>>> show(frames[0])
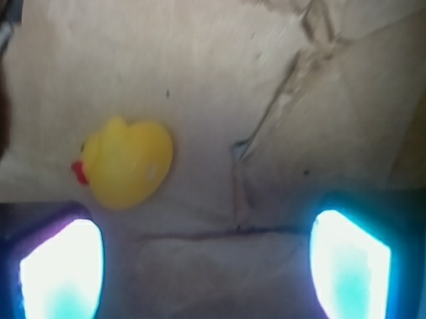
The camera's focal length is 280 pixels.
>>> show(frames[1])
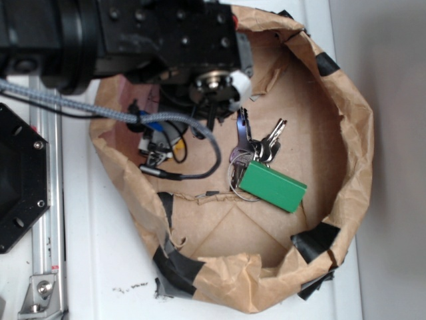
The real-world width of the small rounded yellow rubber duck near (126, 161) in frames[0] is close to 0.03 metres.
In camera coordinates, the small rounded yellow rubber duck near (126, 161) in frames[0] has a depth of 0.09 metres.
